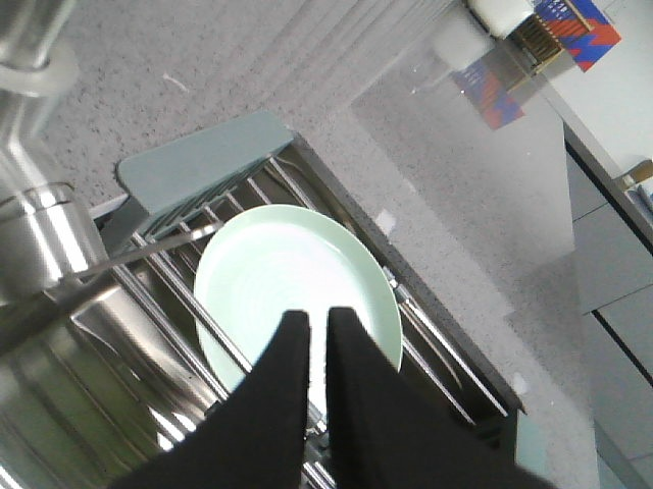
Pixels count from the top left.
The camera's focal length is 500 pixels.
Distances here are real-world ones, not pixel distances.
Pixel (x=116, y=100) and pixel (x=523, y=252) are 59.6 centimeters apart.
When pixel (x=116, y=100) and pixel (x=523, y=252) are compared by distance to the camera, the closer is pixel (x=116, y=100).
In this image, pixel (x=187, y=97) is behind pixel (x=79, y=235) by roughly 19.4 centimeters.
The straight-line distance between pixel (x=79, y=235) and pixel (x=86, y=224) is 0.7 centimeters.
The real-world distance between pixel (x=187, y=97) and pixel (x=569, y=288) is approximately 66.1 centimeters.
